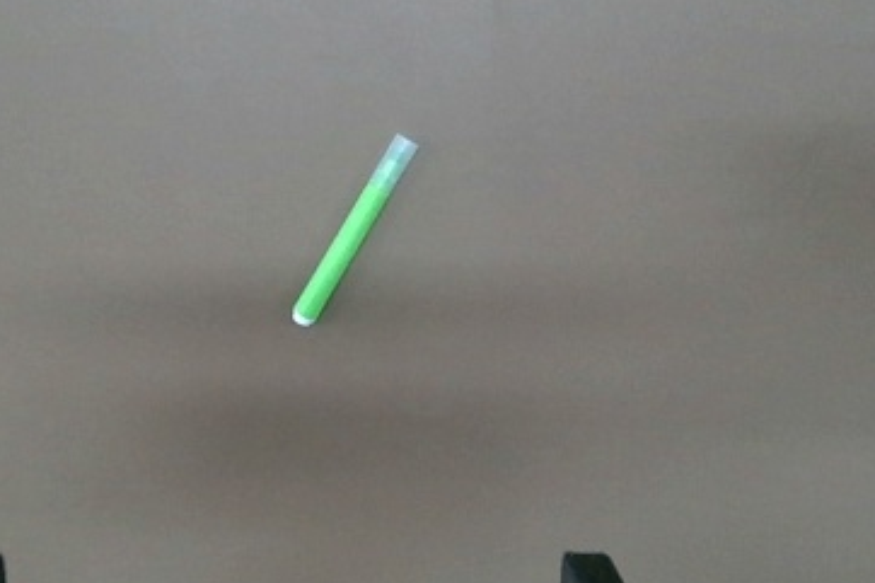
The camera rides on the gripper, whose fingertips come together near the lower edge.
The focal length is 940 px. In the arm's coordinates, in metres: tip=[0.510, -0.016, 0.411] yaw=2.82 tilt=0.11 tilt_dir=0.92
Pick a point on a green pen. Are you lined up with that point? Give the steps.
Green pen: pixel (378, 189)
Where the gripper would land: (353, 190)
Gap right in the picture: about 0.016 m
Gap up in the picture: about 0.001 m
Picture right, in the arm's axes = (cos(yaw), sin(yaw)) = (cos(2.82), sin(2.82)) = (-0.949, 0.316)
Picture up, in the arm's axes = (-sin(yaw), cos(yaw)) = (-0.316, -0.949)
Move = gap right * picture right + gap up * picture up = 0.016 * (-0.949, 0.316) + 0.001 * (-0.316, -0.949) = (-0.015, 0.004) m
Target = tip + move = (0.510, -0.016) + (-0.015, 0.004) = (0.495, -0.012) m
Distance to move = sqrt((-0.015)^2 + 0.004^2) = 0.016 m
Lined up (within 0.02 m)? 0.016 < 0.02, so yes
